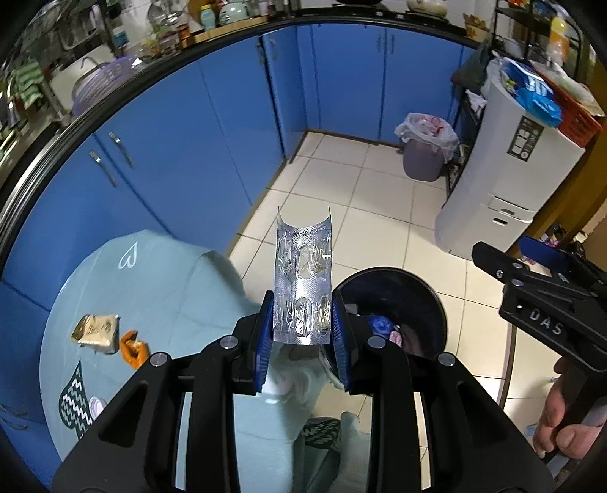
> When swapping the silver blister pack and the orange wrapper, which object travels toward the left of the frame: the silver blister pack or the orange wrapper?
the silver blister pack
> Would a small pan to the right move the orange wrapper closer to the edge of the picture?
yes
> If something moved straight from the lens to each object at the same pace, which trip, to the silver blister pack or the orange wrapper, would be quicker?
the silver blister pack
